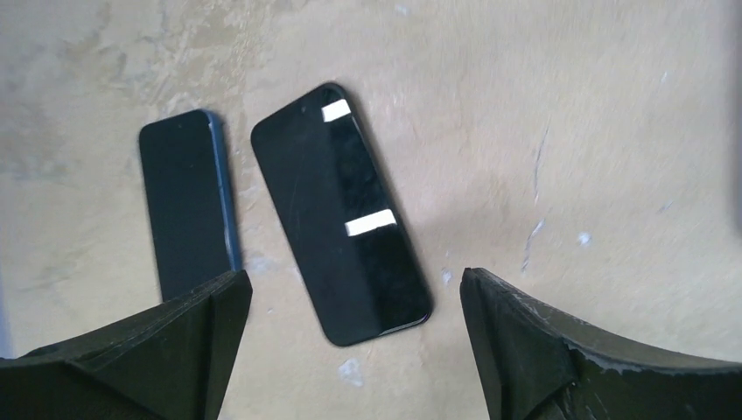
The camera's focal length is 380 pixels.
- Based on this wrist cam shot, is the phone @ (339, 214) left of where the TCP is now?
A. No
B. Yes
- B.
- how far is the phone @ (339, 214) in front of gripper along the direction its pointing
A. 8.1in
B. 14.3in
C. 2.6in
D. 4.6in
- C.
